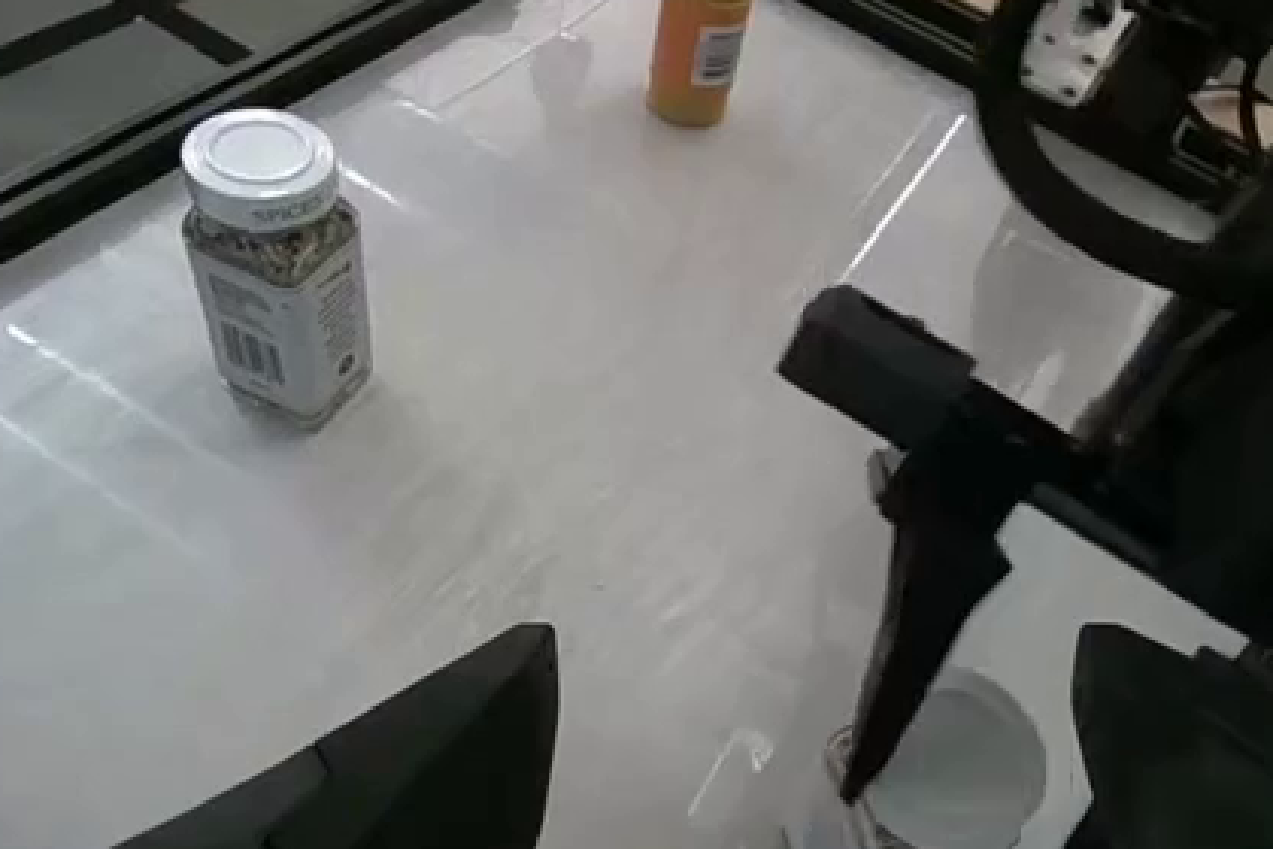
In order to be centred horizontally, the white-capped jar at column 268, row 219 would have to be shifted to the right.
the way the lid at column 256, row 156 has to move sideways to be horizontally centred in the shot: right.
